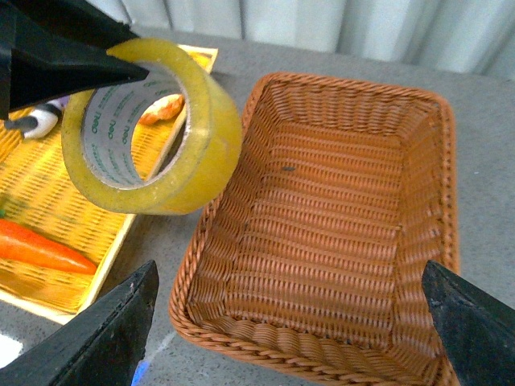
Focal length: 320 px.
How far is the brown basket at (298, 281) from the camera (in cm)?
30.4
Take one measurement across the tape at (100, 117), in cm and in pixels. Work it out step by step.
True span ~ 10.3 cm
Edge pixels: (97, 205), (203, 71)
Apparent span = sqrt((203 - 97)**2 + (205 - 71)**2) = 171 px
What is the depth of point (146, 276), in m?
0.088
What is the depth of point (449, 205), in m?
0.318
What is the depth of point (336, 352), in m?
0.276
